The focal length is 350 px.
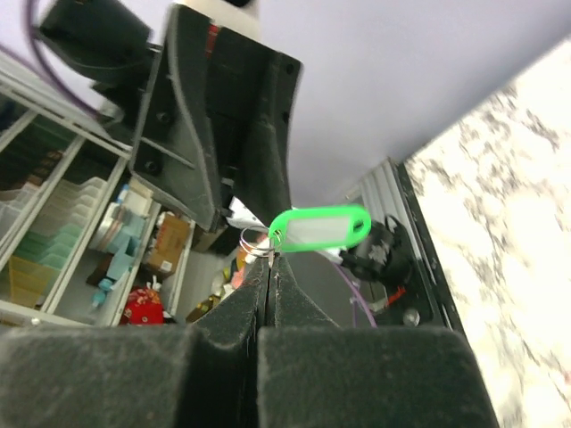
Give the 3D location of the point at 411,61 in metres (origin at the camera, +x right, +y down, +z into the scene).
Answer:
(0.229, -0.285, 0.642)

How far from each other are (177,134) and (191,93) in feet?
0.082

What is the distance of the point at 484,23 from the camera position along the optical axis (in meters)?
0.594

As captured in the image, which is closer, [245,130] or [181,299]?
[245,130]

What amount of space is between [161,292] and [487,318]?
2045 mm

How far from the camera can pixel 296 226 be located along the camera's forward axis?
0.151m

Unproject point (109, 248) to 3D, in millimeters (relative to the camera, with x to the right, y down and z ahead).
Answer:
(-1166, 212, 2272)

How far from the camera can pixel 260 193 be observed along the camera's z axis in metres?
0.218

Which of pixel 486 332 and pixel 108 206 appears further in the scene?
pixel 108 206

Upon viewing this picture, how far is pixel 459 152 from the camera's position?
64.6 centimetres

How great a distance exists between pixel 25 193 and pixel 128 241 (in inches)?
24.75

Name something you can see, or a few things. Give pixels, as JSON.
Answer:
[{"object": "keyring", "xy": [319, 228]}]

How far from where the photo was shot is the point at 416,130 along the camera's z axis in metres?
0.752

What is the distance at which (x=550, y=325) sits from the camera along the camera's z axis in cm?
41.8

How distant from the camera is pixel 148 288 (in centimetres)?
208.5

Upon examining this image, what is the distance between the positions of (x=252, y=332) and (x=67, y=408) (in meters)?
0.045

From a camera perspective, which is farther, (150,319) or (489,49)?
(150,319)

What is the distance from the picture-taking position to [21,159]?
2130mm
